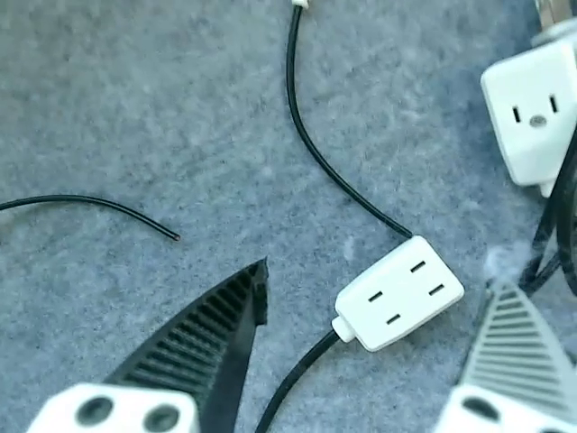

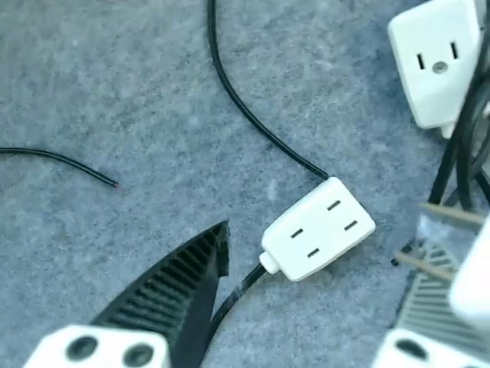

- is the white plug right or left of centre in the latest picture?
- Right.
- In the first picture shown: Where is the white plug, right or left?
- Right.
